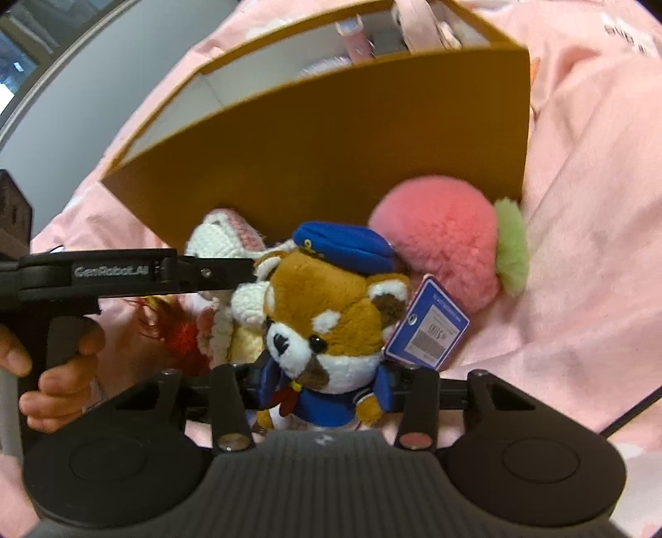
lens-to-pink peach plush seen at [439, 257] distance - 0.141 meters
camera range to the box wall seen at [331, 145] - 0.160 meters
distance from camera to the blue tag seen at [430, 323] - 0.120 meters
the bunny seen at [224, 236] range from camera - 0.194 meters
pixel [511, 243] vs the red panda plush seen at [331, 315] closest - the red panda plush seen at [331, 315]
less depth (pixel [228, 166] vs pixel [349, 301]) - pixel [349, 301]
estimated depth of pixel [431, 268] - 0.144 meters
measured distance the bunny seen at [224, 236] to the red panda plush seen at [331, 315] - 0.116 meters
